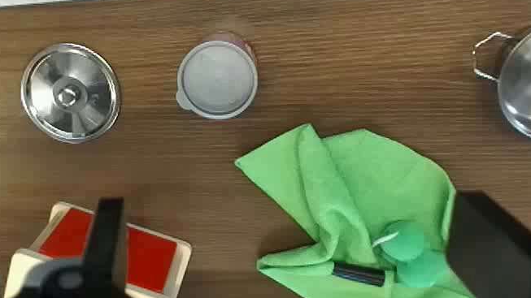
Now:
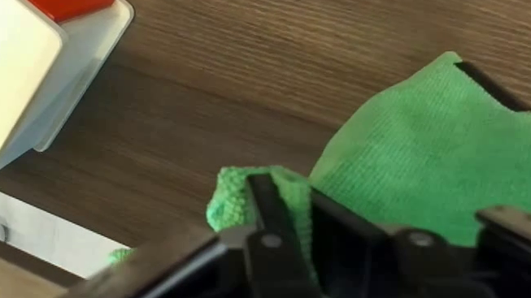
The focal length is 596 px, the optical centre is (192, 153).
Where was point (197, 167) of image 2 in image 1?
out of view
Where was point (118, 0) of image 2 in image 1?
[178, 243]
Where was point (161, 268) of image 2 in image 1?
on the gripper
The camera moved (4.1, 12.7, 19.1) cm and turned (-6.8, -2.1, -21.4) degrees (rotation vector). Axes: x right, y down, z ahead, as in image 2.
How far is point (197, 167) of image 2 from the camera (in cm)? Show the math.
Same point in image 1: out of view, so can't triangulate
Depth by eye ≈ 48.3 cm
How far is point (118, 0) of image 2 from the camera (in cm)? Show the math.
Same point in image 1: (178, 243)
Lens distortion: small
Without the rotation = (178, 243) rotated by (6.8, 2.1, 21.4) degrees = (181, 166)
Shift in y = 166 − 0 = 166 px
Pixels from centre = 166 − 153 = 13 px
Depth = (focal length × move down − pixels from centre × move ahead) ÷ shift = (596 × 12.7 − 13 × 19.1) ÷ 166 = (7569.2 − 248.3) ÷ 166 = 7320.9 ÷ 166 = 44.1 cm
